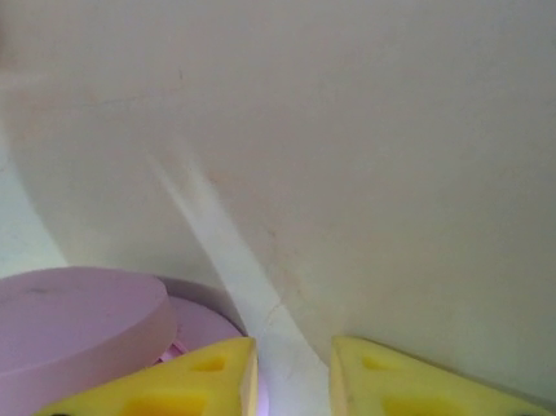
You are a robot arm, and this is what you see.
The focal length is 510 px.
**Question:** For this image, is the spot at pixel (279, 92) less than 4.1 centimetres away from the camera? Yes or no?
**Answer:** No

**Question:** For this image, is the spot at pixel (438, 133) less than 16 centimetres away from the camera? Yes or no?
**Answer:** Yes

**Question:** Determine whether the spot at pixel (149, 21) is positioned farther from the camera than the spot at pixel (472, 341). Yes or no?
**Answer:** Yes

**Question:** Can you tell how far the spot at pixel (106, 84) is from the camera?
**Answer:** Roughly 11.8 centimetres

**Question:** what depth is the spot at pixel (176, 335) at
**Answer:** Roughly 10.7 centimetres

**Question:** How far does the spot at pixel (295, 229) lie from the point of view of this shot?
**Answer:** Roughly 9.3 centimetres

